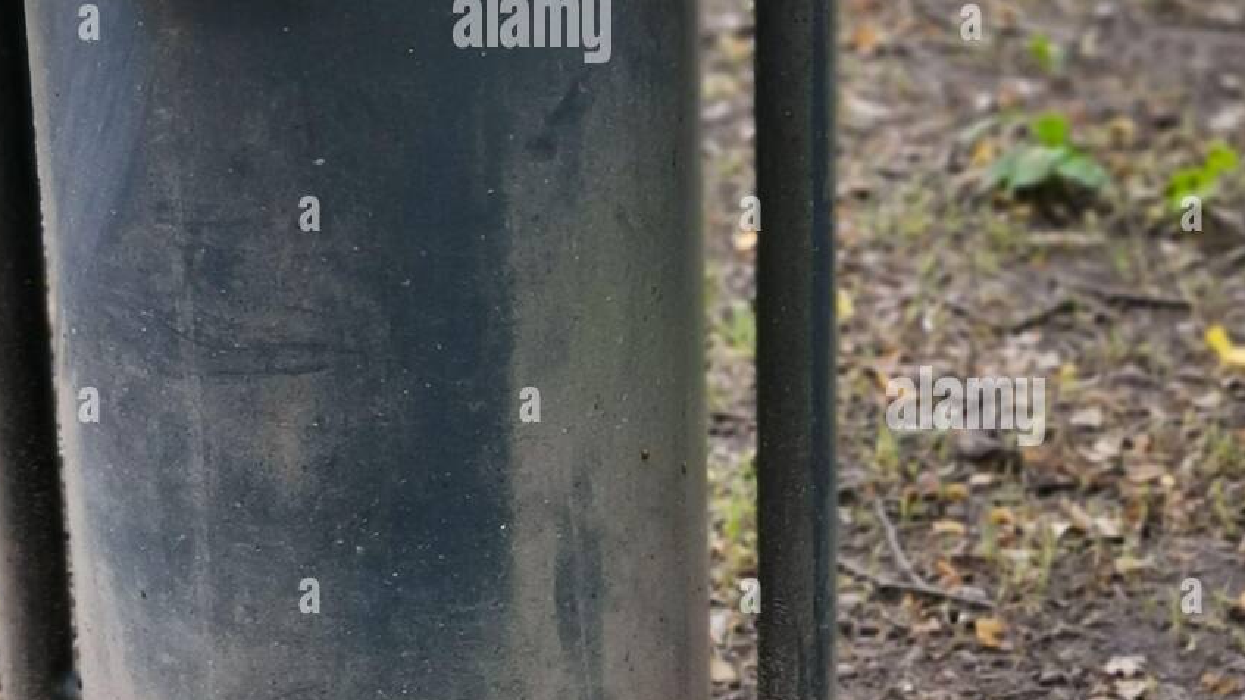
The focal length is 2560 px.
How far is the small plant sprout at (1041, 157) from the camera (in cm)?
430.5
